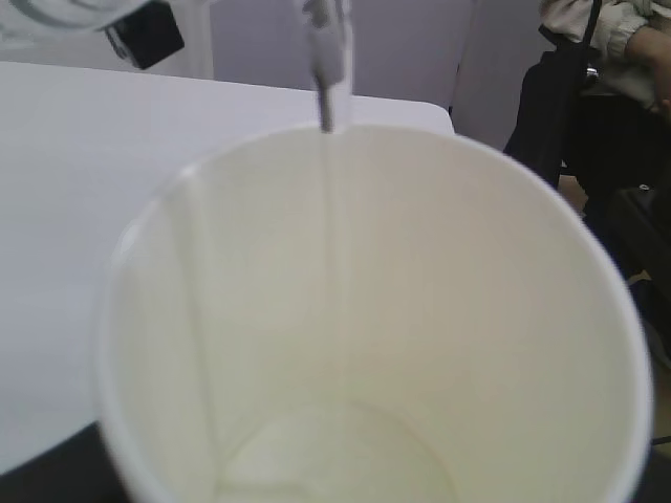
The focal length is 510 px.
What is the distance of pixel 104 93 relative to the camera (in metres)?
0.529

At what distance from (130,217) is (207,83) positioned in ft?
0.866

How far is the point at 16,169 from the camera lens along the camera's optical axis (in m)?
0.402

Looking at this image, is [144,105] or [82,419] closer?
[82,419]

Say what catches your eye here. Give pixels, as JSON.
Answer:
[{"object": "cup", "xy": [211, 263]}, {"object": "seated person", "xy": [612, 53]}]

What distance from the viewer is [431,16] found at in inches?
61.13

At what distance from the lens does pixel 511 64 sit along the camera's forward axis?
5.198 ft

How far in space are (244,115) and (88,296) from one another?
0.269 metres

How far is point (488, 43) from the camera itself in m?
1.586

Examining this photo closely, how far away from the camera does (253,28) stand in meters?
1.493

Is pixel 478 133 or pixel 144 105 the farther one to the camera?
pixel 478 133

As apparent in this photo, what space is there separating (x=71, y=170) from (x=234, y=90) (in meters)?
0.215

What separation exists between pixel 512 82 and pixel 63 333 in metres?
1.594

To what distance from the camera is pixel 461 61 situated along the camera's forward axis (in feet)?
5.442

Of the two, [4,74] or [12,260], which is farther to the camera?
[4,74]

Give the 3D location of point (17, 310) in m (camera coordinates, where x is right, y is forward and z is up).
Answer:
(-0.176, 0.288, -0.042)

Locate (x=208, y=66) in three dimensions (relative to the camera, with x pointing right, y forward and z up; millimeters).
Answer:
(-393, 1596, 517)

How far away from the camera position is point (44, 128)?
0.459 meters
